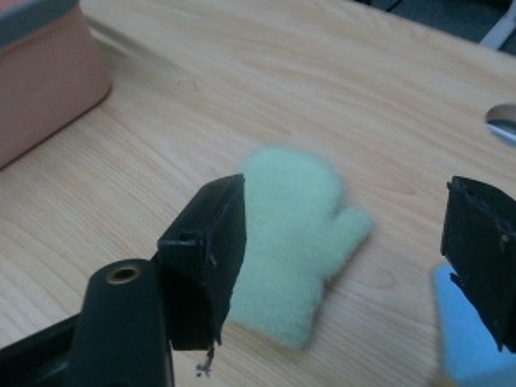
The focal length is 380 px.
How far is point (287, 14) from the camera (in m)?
0.373
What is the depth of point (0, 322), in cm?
19.7
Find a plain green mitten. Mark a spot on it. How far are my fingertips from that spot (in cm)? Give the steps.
Where the fingertips would meet: pixel (337, 208), depth ≈ 11.2 cm
Plain green mitten: pixel (308, 232), depth ≈ 20.7 cm
Ahead = object depth - fingertip depth = 20.7 - 11.2 = 9.5 cm
Right of the fingertips ≈ -0.9 cm
Down from the fingertips ≈ 1.9 cm
Total distance = sqrt(ahead^2 + right^2 + down^2) = sqrt(9.5^2 + (-0.9)^2 + 1.9^2) = 9.7 cm
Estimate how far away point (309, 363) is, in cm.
18.7
